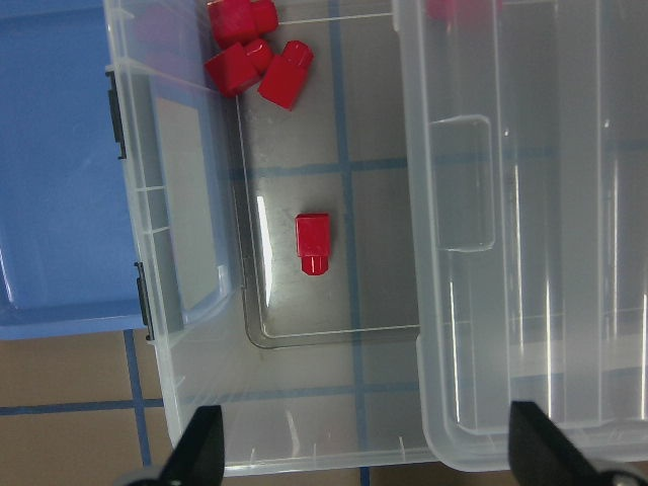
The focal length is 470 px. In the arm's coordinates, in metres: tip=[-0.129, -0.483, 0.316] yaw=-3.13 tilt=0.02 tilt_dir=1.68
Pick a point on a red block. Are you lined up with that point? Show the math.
Red block: at (311, 227)
Going straight down, the gripper lands at: (340, 260)
Gap right in the picture ≈ -0.027 m
Gap up in the picture ≈ 0.038 m
Picture right, in the arm's axes = (cos(yaw), sin(yaw)) = (cos(-3.13), sin(-3.13)) = (-1.000, -0.012)
Picture up, in the arm's axes = (-sin(yaw), cos(yaw)) = (0.012, -1.000)
Move = gap right · picture right + gap up · picture up = -0.027 · (-1.000, -0.012) + 0.038 · (0.012, -1.000) = (0.027, -0.038) m
Goal = tip + move = (-0.129, -0.483) + (0.027, -0.038) = (-0.102, -0.521) m
Length of the move = √(0.027² + (-0.038)²) = 0.047 m
Lined up (within 0.02 m)? 0.047 ≥ 0.02, so no
